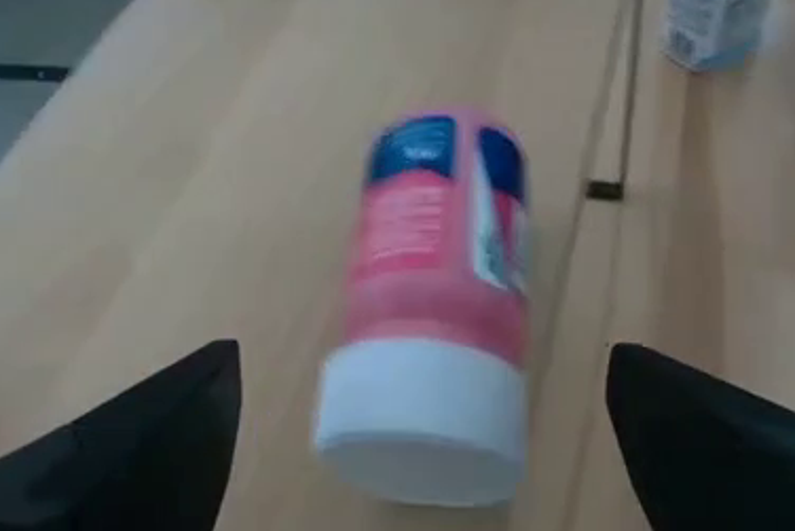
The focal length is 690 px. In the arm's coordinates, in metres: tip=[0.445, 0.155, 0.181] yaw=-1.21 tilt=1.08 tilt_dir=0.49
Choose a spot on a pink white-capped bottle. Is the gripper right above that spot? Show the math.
Pink white-capped bottle: at (421, 409)
Going straight down, the gripper lands at: (441, 384)
Offset right in the image ≈ -0.004 m
Offset up in the image ≈ -0.004 m
Image right, in the arm's axes = (cos(yaw), sin(yaw)) = (cos(-1.21), sin(-1.21)) = (0.353, -0.936)
Image up, in the arm's axes = (-sin(yaw), cos(yaw)) = (0.936, 0.353)
Move = offset right * image right + offset up * image up = -0.004 * (0.353, -0.936) + (-0.004) * (0.936, 0.353) = (-0.005, 0.002) m
Goal = tip + move = (0.445, 0.155) + (-0.005, 0.002) = (0.440, 0.157) m
Length of the move = sqrt((-0.005)^2 + 0.002^2) = 0.005 m
Lined up (within 0.02 m)? 0.005 < 0.02, so yes
